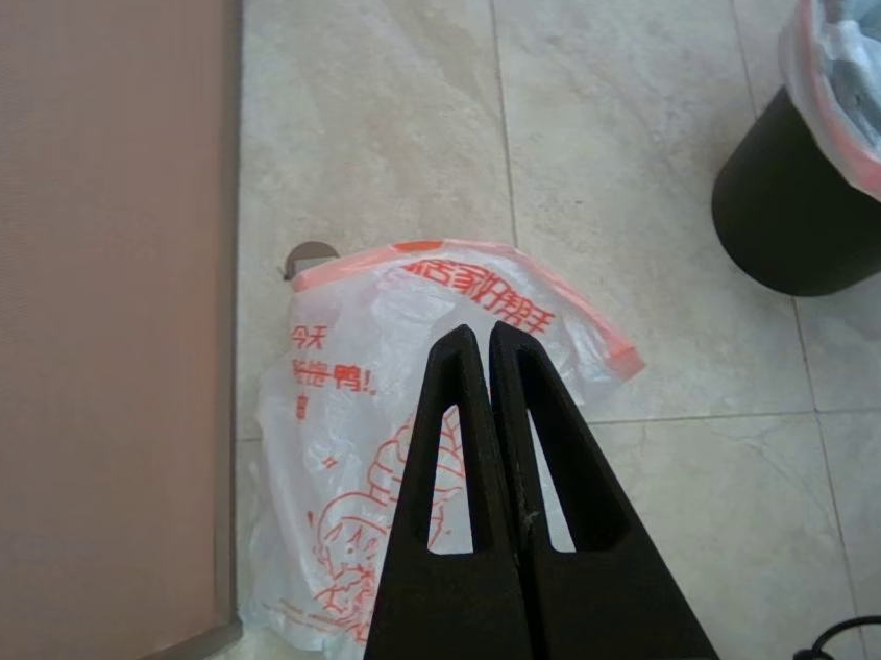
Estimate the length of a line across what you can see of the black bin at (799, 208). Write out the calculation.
True size ≈ 19.0 cm
Opposite edges: (730, 153), (880, 272)
Apparent size = √((880 − 730)² + (272 − 153)²) = 191 px
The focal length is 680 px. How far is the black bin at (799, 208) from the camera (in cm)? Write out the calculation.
Depth = focal length × true size ÷ apparent size = 680 × 19.0 ÷ 191 = 67.6 cm
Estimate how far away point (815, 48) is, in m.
0.512
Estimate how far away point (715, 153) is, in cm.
79.5
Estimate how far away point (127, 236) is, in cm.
46.2
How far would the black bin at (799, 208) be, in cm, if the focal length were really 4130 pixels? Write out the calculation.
Depth = focal length × true size ÷ apparent size = 4130 × 19.0 ÷ 191 = 410.8 cm
